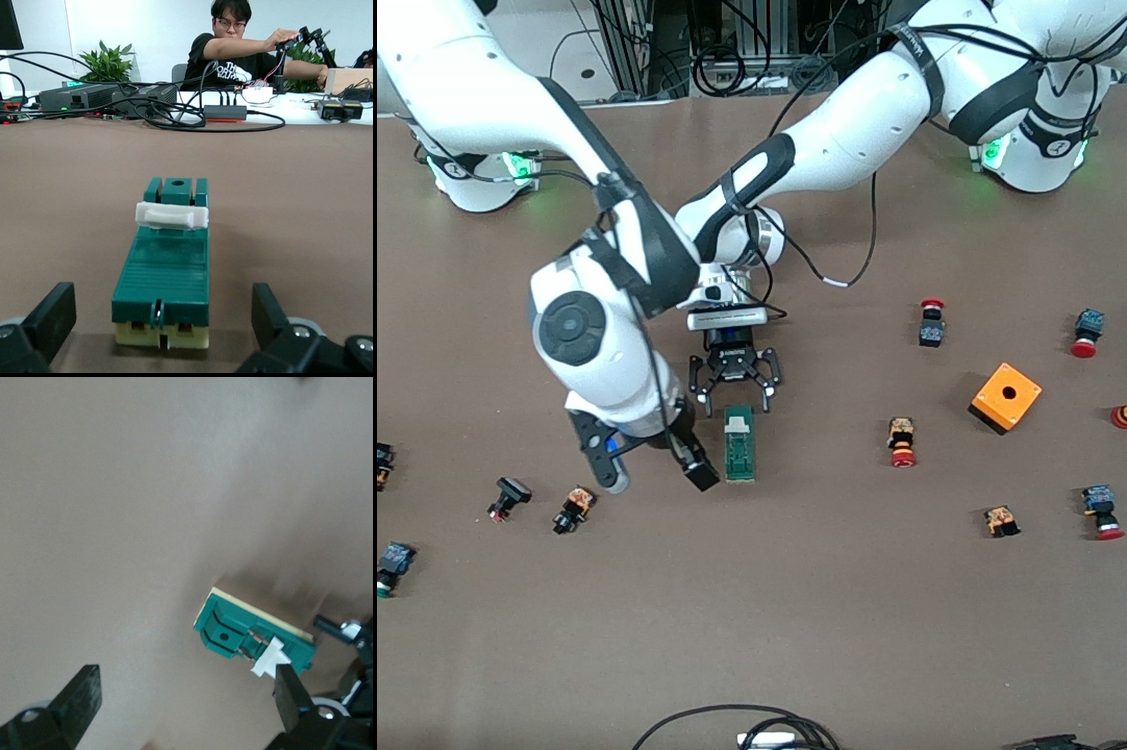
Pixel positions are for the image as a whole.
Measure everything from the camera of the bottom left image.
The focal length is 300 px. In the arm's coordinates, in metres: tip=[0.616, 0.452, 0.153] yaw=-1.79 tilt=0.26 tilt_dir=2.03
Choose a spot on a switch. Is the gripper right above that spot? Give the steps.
Switch: pixel (240, 632)
Spot straight below the gripper: (226, 581)
Offset right in the image ~ 0.020 m
Offset up in the image ~ -0.034 m
Image right, in the arm's axes = (cos(yaw), sin(yaw)) = (cos(-1.79), sin(-1.79)) = (-0.217, -0.976)
Image up, in the arm's axes = (-sin(yaw), cos(yaw)) = (0.976, -0.217)
Move = offset right * image right + offset up * image up = 0.020 * (-0.217, -0.976) + (-0.034) * (0.976, -0.217) = (-0.038, -0.012) m
Target = tip + move = (0.616, 0.452) + (-0.038, -0.012) = (0.578, 0.440) m
Distance to move = sqrt((-0.038)**2 + (-0.012)**2) = 0.040 m
Lined up (within 0.02 m)? 0.040 >= 0.02, so no
